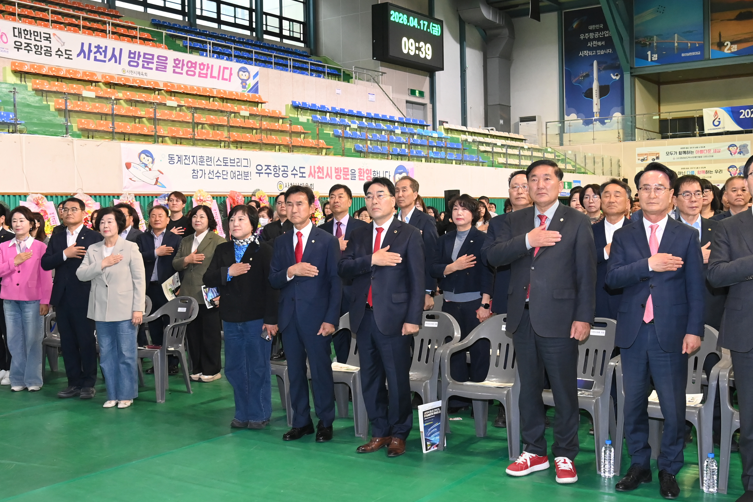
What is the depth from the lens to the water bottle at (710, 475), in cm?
387.3
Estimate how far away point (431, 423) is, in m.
4.704
